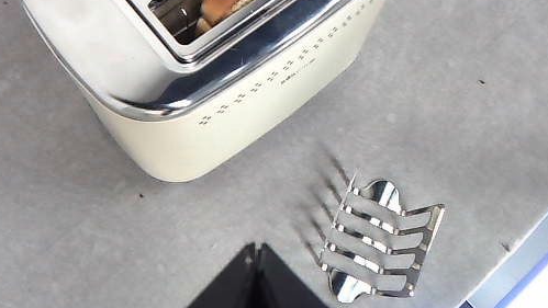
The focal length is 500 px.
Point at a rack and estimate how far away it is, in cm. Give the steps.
Location: (380, 241)
Endpoints: (348, 303), (399, 192)
Size in the image = sqrt((399 - 348)^2 + (303 - 192)^2) = 122 px
Actual size ≈ 11.2 cm
Depth = focal length * actual size / size in the image = 500 * 11.2 / 122 = 45.9 cm
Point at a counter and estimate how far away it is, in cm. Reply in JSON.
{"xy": [28, 226], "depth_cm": 43.6}
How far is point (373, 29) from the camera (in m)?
0.51
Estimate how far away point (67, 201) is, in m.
0.44
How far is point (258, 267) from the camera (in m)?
0.11
